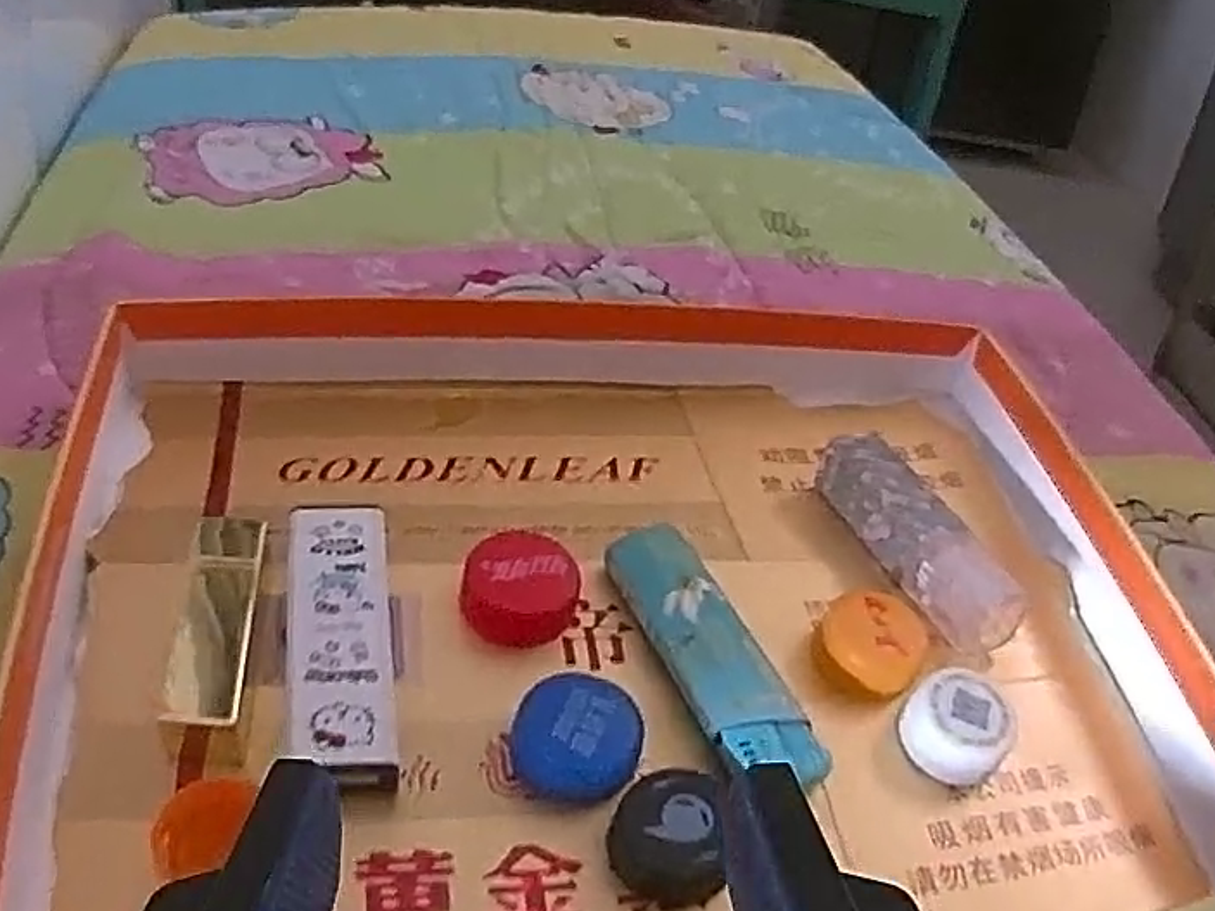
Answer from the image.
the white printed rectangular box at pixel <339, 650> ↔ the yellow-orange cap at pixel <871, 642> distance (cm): 13.4
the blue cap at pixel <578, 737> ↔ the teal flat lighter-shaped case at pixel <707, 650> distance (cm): 4.3
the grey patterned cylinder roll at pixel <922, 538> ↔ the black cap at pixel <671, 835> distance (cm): 12.2
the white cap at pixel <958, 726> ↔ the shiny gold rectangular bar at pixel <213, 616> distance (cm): 18.3
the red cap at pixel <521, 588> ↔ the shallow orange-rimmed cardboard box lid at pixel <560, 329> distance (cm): 11.0
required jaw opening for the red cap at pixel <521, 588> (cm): 3.1
